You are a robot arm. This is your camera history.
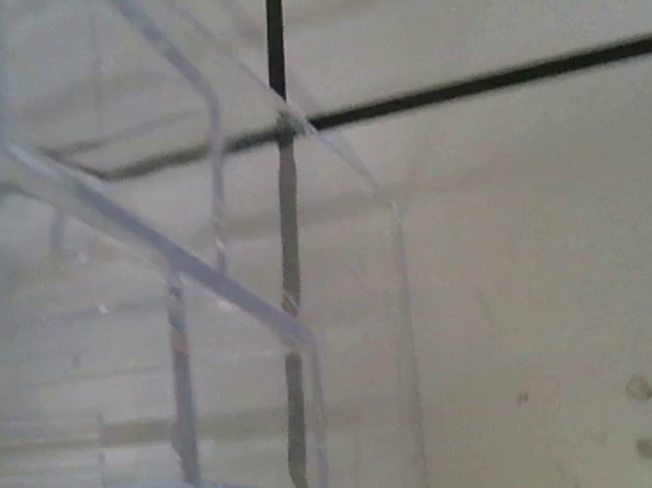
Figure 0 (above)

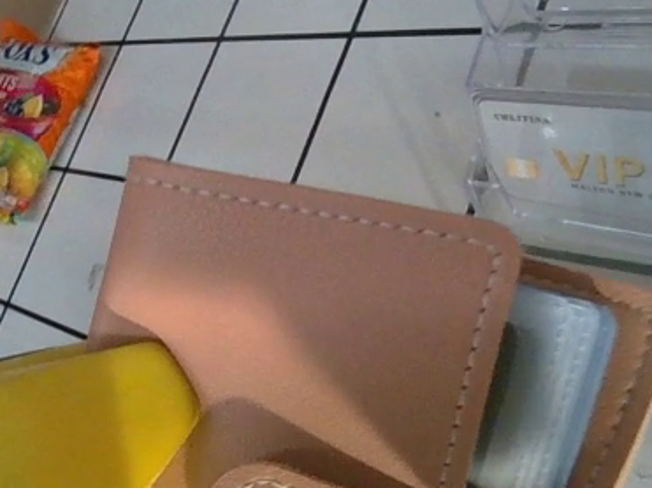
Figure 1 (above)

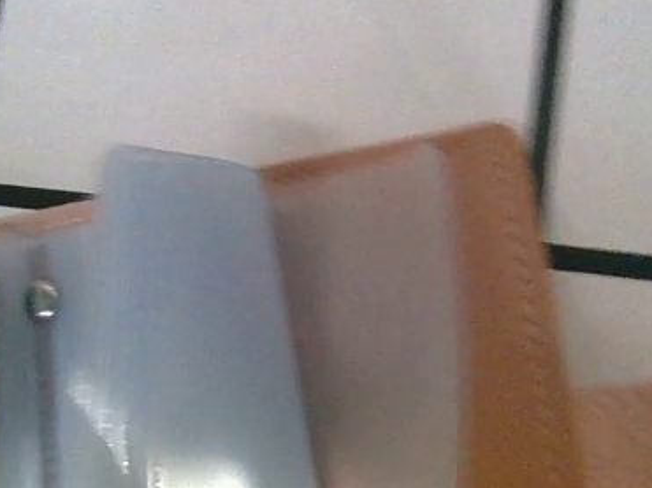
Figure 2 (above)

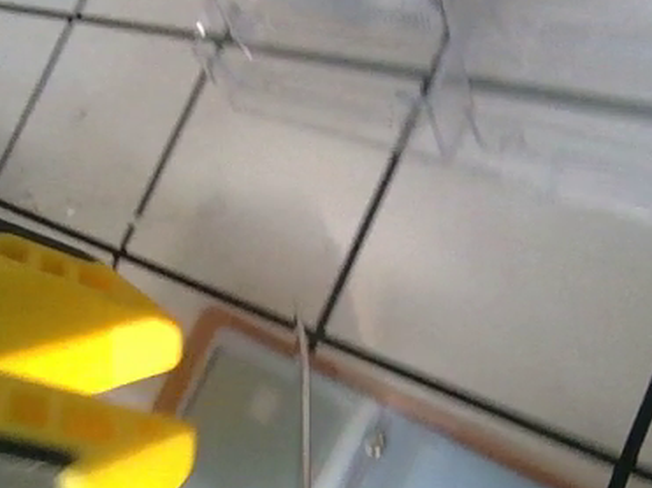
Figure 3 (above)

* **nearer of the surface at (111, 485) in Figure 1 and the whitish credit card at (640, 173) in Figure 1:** The surface at (111, 485) in Figure 1
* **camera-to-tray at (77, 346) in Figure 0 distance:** 16.2 centimeters
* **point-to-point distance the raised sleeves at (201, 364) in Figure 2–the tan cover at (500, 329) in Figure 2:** 4.4 centimeters
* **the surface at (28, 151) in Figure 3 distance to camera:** 32.9 centimeters
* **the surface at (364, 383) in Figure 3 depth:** 21.8 centimeters
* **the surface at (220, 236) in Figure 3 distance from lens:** 26.3 centimeters
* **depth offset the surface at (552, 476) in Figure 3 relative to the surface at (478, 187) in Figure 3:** -4.1 centimeters
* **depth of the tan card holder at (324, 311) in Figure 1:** 10.2 centimeters
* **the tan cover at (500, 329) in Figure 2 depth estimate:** 10.3 centimeters
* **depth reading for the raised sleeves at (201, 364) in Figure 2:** 9.9 centimeters
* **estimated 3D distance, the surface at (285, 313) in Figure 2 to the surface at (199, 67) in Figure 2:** 4.6 centimeters
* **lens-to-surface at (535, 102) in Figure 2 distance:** 11.1 centimeters
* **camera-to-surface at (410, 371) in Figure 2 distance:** 10.1 centimeters
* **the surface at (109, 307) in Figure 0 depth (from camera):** 16.0 centimeters
